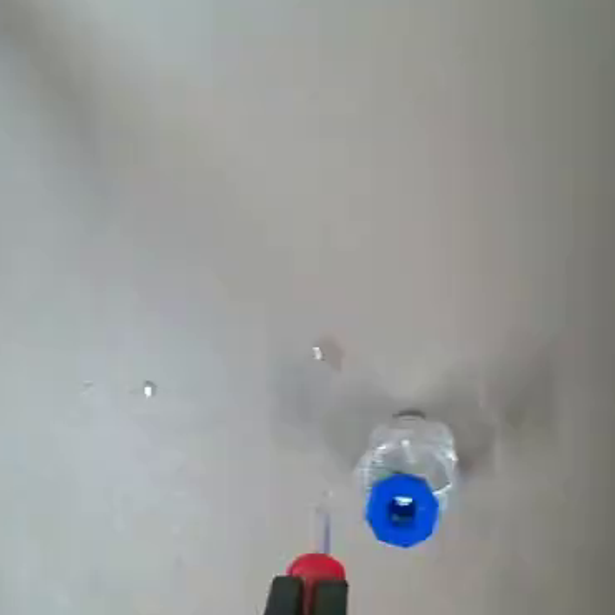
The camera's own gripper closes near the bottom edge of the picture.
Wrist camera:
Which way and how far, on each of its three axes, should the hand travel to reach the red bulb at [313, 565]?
Right: 0.000m, then up: 0.011m, then forward: 0.001m
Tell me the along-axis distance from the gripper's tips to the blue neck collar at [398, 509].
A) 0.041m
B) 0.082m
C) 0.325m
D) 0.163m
D)
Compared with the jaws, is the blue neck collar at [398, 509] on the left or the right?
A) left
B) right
B)
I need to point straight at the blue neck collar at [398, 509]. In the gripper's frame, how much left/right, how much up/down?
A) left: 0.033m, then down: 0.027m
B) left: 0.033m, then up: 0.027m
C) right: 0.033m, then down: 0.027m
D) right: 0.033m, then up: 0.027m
C)
